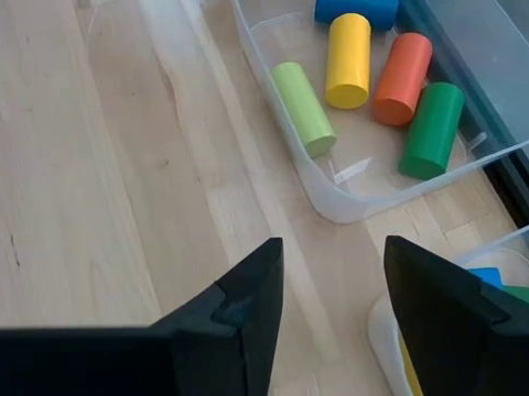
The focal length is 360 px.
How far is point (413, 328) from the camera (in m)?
0.084
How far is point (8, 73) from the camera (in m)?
0.264
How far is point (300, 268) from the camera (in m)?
0.233
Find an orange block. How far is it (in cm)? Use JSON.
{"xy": [401, 81], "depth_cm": 24.4}
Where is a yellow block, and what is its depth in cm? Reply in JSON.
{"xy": [349, 29], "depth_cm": 25.5}
